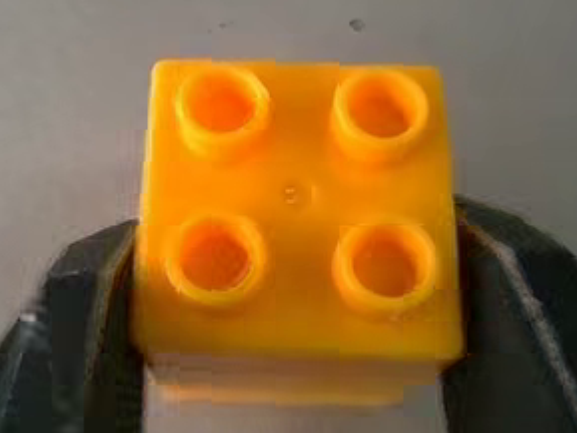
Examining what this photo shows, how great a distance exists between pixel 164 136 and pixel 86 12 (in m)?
0.062

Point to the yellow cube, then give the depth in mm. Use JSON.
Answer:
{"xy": [298, 226], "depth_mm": 86}

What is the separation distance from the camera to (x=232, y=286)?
8.1 centimetres

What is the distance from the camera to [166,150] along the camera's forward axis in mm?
89

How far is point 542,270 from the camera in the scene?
7.8 centimetres

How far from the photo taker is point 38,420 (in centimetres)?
6.3

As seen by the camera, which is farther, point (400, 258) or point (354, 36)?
point (354, 36)

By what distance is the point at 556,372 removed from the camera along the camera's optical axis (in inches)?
2.68

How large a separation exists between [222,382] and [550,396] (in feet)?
0.119

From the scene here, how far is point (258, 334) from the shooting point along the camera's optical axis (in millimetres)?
78

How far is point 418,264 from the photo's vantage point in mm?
84

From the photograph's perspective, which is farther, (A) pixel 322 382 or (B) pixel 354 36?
(B) pixel 354 36

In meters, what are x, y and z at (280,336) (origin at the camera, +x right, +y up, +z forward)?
(-0.001, -0.012, 0.077)

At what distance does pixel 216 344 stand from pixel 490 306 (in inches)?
1.09

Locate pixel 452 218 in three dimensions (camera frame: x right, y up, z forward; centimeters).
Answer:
(1.7, 0.0, 8.7)

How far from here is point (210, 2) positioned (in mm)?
143

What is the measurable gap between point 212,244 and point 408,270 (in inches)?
0.83
